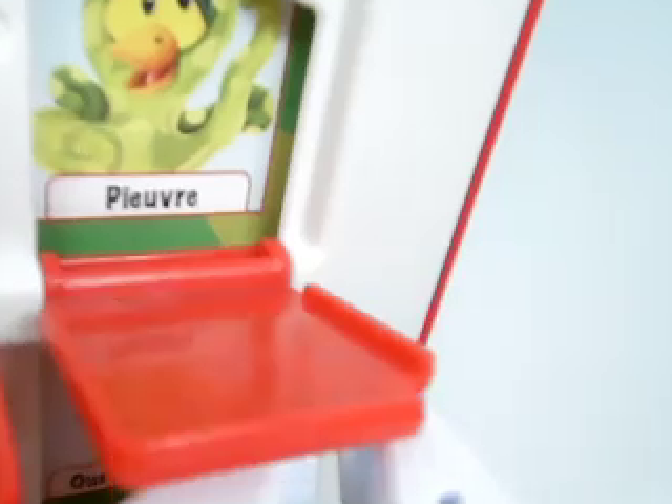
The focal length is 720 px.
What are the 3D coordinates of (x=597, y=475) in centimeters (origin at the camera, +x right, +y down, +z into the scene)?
(5.7, 4.9, 16.4)

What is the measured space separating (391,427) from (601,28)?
0.280 feet

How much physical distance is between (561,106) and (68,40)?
8.2 cm

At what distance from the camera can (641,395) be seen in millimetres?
161

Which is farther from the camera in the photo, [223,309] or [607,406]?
[607,406]

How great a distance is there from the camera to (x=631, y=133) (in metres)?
0.131

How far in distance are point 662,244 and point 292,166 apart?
0.317 ft

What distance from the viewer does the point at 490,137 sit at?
0.078 metres

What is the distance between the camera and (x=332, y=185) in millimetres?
74

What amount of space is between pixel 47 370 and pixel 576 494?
129 millimetres

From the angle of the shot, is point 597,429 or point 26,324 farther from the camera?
point 597,429

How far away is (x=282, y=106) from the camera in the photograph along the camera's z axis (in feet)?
0.250

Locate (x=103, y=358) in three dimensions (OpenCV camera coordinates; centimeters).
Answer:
(-1.9, 0.9, 5.7)

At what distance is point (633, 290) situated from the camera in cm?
14.7

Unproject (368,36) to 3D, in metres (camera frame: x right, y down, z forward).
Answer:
(0.003, -0.019, 0.067)

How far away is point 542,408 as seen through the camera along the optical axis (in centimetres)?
14.6

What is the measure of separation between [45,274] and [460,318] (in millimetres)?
80

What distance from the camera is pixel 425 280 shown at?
0.278 ft

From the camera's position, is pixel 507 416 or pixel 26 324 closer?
pixel 26 324

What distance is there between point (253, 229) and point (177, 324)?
0.020 m

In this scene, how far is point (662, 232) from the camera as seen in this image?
144 millimetres
